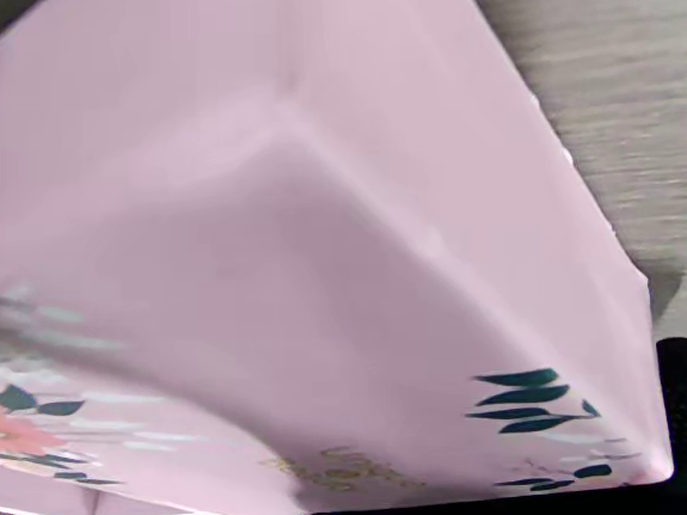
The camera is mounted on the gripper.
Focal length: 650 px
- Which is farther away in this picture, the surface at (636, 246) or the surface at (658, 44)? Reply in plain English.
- Ranking the surface at (636, 246) and the surface at (658, 44) by depth, the farther comes out as the surface at (636, 246).
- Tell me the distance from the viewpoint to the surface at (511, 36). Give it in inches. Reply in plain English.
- The estimated depth of the surface at (511, 36) from the camera is 2.8 in.
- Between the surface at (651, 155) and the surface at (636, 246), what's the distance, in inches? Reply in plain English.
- From the surface at (651, 155) to the surface at (636, 246) it is 0.8 in.
